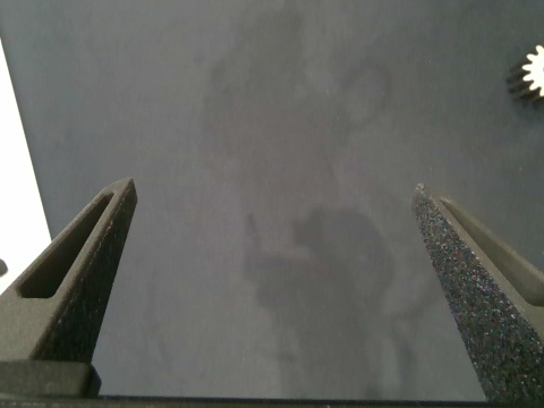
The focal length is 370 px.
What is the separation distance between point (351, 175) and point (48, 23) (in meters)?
0.346

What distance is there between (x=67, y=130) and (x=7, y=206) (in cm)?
10.9

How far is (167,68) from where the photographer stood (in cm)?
34.8

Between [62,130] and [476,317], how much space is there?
15.48 inches

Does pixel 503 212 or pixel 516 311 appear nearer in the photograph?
pixel 516 311

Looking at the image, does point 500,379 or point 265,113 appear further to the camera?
point 265,113

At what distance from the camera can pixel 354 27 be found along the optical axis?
1.066 feet

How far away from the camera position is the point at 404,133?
321mm

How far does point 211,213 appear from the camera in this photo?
34.6cm

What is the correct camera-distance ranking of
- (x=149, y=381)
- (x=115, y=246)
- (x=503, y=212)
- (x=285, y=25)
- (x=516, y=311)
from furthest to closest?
(x=149, y=381) > (x=285, y=25) > (x=503, y=212) > (x=115, y=246) > (x=516, y=311)

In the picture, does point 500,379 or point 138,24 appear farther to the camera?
point 138,24

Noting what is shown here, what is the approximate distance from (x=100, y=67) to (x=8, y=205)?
18.0cm

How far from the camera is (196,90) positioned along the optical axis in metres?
0.344

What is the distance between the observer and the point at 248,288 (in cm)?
34.3

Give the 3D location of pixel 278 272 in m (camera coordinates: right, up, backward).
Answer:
(0.005, -0.063, -0.339)

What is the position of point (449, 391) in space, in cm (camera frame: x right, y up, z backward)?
(14.9, -15.8, -32.0)

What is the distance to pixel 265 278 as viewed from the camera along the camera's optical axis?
1.118ft

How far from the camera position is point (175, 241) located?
0.352m

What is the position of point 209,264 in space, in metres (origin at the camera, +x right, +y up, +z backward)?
(-0.061, -0.058, -0.348)

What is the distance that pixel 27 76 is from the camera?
368 millimetres

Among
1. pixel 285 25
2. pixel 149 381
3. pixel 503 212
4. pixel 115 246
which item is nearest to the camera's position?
pixel 115 246

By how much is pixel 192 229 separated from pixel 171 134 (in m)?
0.094

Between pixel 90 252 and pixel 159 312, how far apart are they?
0.296m
